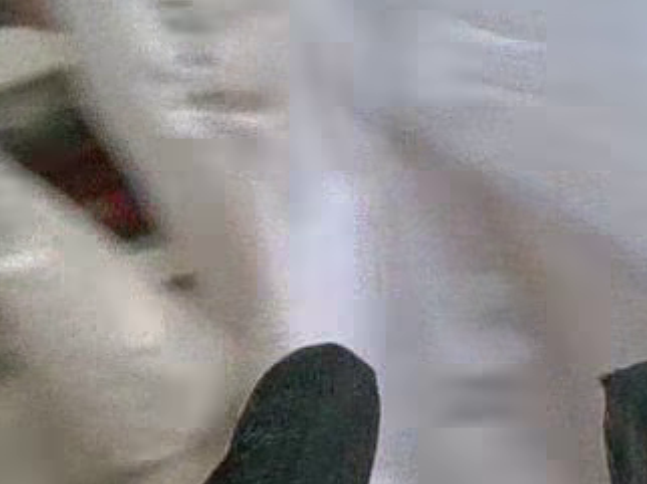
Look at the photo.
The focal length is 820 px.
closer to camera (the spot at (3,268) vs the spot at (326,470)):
the spot at (326,470)
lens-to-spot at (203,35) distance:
22 inches
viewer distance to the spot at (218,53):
22 inches
